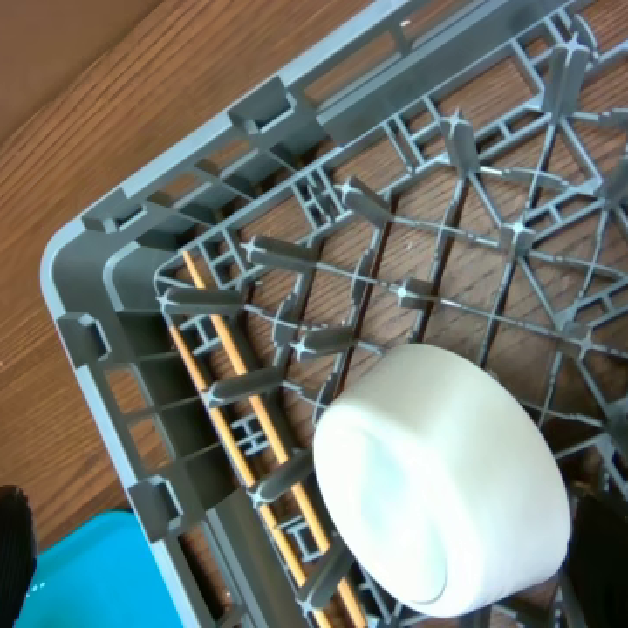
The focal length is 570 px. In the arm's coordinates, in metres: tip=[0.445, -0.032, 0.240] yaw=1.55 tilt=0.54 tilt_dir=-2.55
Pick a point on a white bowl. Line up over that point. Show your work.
White bowl: at (438, 477)
Spot straight below the gripper: (411, 404)
Gap right in the image ≈ 0.011 m
Gap up in the image ≈ -0.024 m
Image right, in the arm's axes = (cos(yaw), sin(yaw)) = (cos(1.55), sin(1.55)) = (0.021, 1.000)
Image up, in the arm's axes = (-sin(yaw), cos(yaw)) = (-1.000, 0.021)
Move = gap right * image right + gap up * image up = 0.011 * (0.021, 1.000) + (-0.024) * (-1.000, 0.021) = (0.024, 0.010) m
Goal = tip + move = (0.445, -0.032) + (0.024, 0.010) = (0.469, -0.022) m
Distance to move = sqrt(0.024^2 + 0.010^2) = 0.026 m
Lined up before the move (within 0.02 m)? 0.026 >= 0.02, so no
